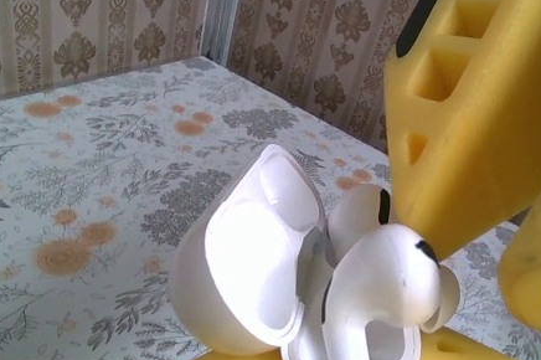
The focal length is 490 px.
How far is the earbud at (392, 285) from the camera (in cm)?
7.4
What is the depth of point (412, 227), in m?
0.079
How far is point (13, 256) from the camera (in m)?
0.421
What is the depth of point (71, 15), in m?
0.674
